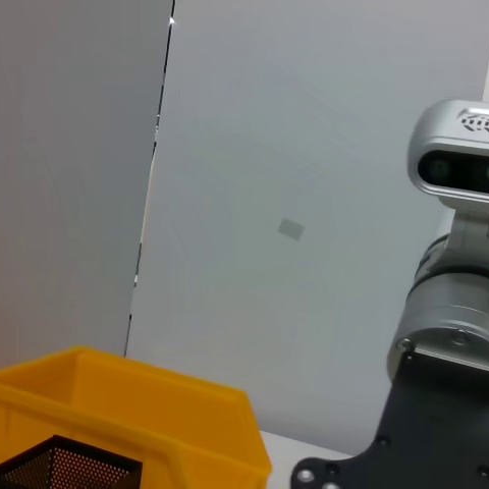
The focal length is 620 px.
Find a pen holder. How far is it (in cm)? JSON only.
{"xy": [59, 470], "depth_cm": 43.5}
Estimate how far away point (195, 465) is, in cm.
55.9
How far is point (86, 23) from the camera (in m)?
0.635
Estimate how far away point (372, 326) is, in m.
0.785
